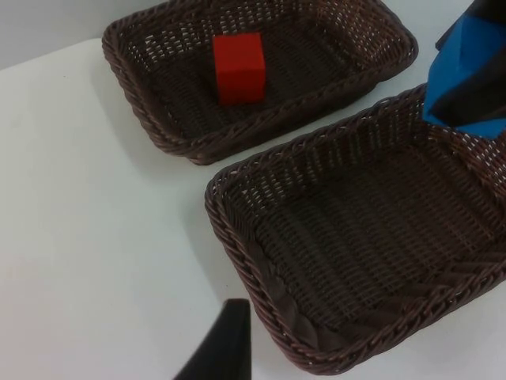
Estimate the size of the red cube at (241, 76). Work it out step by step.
Actual span: about 6.8 cm
Edge pixels: (237, 35), (244, 103)
Apparent span = sqrt((244 - 237)^2 + (103 - 35)^2) = 68 px
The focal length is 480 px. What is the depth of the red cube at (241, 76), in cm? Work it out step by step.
Depth = focal length * actual span / apparent span = 480 * 6.8 / 68 = 48.0 cm
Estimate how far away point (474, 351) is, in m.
0.415
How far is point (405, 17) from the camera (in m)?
0.625
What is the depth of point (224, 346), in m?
0.090
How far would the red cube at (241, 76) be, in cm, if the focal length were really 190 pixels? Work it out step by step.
Depth = focal length * actual span / apparent span = 190 * 6.8 / 68 = 19.0 cm
